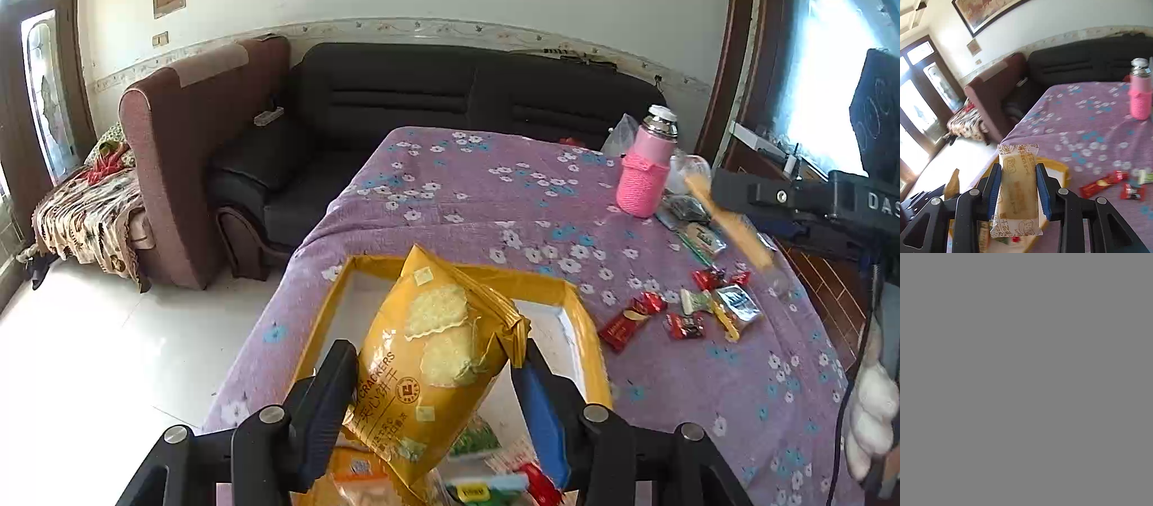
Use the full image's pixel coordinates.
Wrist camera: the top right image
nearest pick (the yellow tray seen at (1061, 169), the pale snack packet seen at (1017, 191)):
the pale snack packet
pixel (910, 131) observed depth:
2.10 meters
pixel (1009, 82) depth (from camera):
1.57 meters
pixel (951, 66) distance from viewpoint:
2.74 meters
